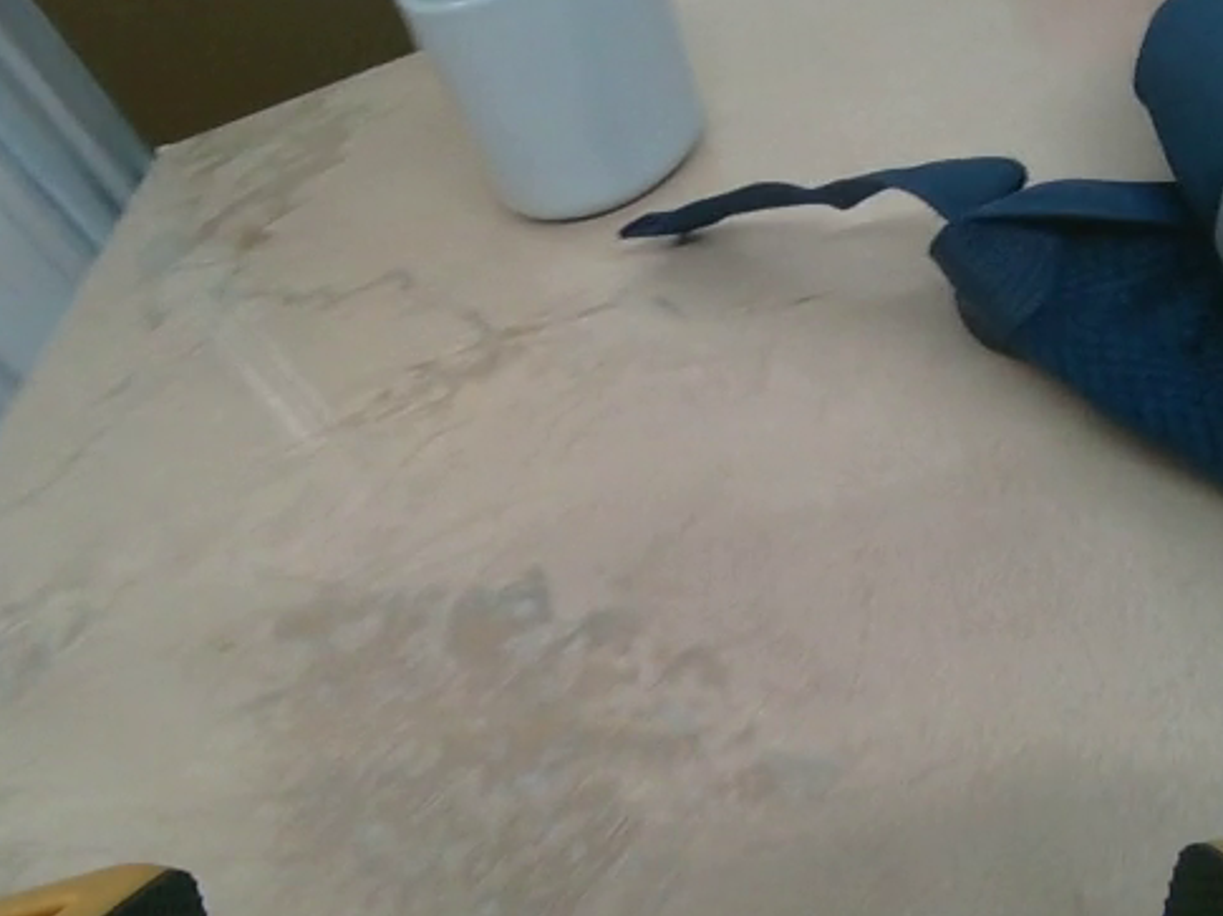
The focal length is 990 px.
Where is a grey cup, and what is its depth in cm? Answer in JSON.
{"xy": [556, 66], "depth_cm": 27.5}
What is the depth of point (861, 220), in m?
0.27
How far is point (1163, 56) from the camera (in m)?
0.21
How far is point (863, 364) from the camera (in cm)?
23.4
